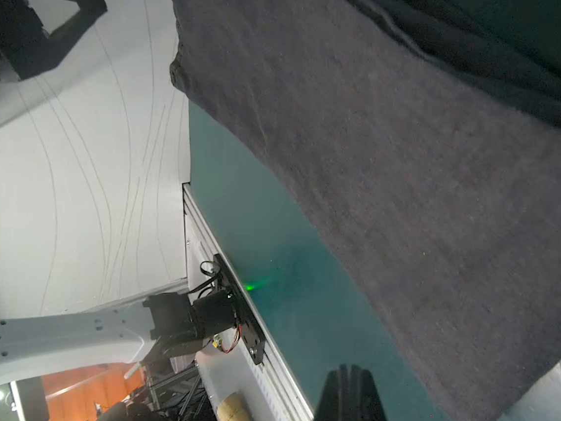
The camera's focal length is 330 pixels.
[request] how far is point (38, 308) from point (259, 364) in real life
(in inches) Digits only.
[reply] 21.7
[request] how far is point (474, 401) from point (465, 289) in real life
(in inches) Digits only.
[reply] 2.7
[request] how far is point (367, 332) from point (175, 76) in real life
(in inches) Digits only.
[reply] 14.2
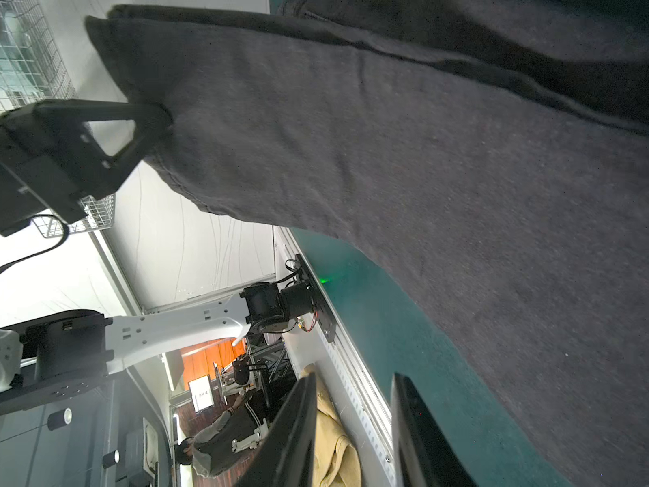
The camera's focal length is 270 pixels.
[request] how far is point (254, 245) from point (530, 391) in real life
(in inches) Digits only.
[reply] 30.4
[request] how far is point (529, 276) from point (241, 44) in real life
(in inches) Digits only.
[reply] 8.9
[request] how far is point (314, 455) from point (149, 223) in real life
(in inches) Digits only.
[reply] 29.3
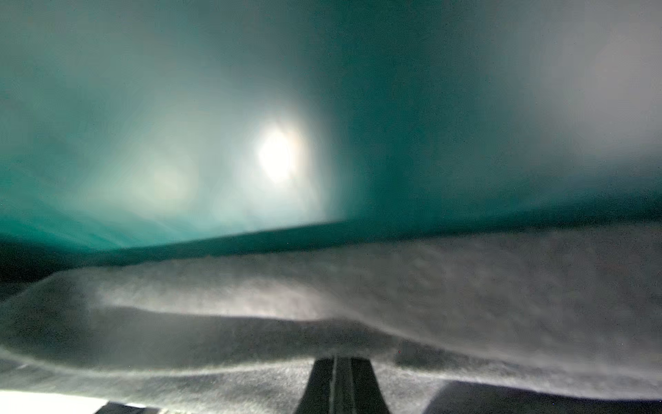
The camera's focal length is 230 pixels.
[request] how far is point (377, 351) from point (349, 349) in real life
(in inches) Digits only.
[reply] 0.4
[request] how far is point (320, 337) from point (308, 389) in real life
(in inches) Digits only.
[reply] 0.8
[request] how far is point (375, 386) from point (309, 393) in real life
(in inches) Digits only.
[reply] 0.8
